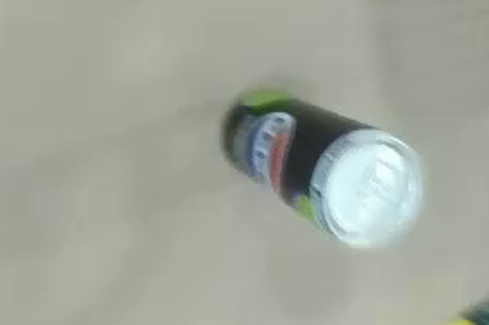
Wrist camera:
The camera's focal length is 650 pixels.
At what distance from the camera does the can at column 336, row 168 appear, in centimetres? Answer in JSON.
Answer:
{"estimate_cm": 29.2}
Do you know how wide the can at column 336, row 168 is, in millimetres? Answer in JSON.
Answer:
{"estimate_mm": 51}
